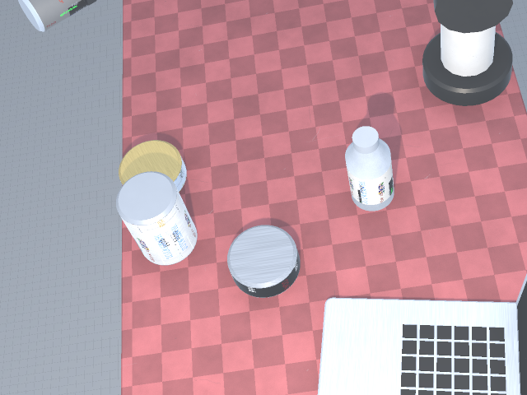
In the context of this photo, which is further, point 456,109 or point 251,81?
point 251,81

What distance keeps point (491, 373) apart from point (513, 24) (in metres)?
1.241

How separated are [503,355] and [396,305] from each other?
0.427 feet

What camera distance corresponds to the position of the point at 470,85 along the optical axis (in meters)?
1.144

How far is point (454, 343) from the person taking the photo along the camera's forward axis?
994mm

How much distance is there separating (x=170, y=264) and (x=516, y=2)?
1276mm

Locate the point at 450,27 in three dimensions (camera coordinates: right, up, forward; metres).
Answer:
(0.219, 0.200, 1.056)

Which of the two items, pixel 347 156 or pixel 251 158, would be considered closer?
pixel 347 156

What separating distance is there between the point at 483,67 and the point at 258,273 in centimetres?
39.4

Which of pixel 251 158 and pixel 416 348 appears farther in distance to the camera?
pixel 251 158

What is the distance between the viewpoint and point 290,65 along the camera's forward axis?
1.259 metres

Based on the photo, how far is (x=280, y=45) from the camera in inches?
50.45

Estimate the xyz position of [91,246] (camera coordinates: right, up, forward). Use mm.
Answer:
(-364, -104, 1903)

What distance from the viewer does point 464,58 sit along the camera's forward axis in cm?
112.3

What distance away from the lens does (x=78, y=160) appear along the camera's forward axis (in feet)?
6.658

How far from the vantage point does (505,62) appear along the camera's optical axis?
115.4 centimetres

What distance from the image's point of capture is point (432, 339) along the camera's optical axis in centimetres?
100.1
